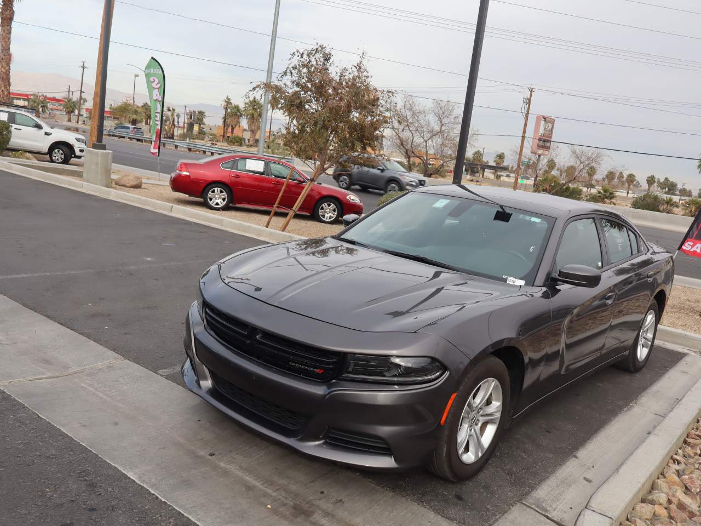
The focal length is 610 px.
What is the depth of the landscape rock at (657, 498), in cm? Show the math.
Endpoints: (643, 498), (668, 501)
Real span ≈ 15.4 cm
Span in pixels = sqrt((668 - 643)^2 + (501 - 498)^2) = 25 px
Distance = focal length * real span / span in pixels = 610 * 15.4 / 25 = 375.8 cm
